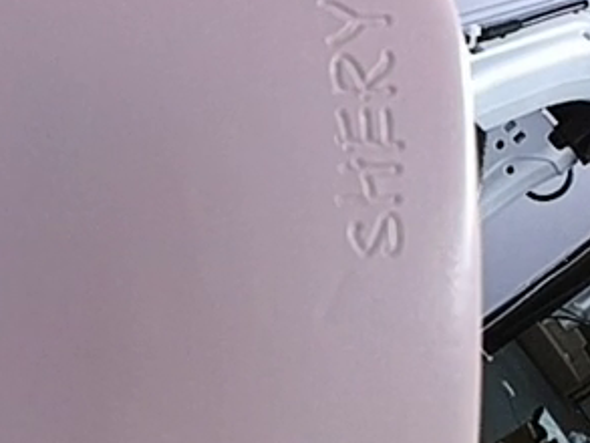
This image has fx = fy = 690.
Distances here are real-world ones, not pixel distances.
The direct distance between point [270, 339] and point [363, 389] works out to 0.01m.
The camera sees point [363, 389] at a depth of 0.07m.
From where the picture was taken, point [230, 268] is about 0.06m away.
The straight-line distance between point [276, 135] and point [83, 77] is 0.02m.
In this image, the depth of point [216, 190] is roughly 0.06m.
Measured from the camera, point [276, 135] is 0.07m away.
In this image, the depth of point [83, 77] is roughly 0.06m.
